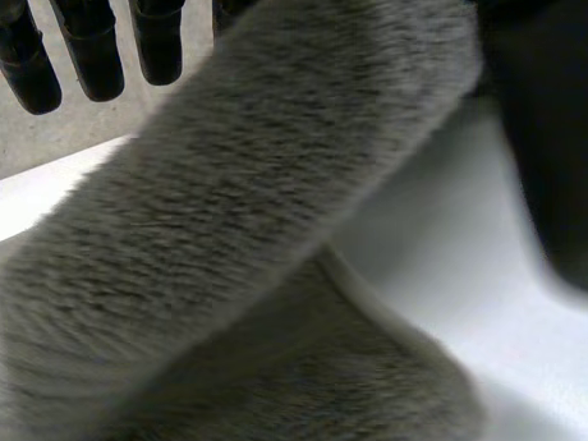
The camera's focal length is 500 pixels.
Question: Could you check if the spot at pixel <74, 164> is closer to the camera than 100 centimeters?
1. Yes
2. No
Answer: 1

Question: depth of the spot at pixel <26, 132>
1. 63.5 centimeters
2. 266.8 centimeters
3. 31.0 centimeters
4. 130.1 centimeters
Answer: 1

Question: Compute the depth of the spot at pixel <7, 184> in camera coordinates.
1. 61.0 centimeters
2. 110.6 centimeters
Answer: 1

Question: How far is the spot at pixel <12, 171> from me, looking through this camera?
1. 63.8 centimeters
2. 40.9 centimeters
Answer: 1

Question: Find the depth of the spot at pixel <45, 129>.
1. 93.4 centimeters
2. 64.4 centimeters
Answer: 2

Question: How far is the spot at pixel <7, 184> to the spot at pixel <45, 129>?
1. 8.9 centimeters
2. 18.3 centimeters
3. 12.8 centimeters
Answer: 1

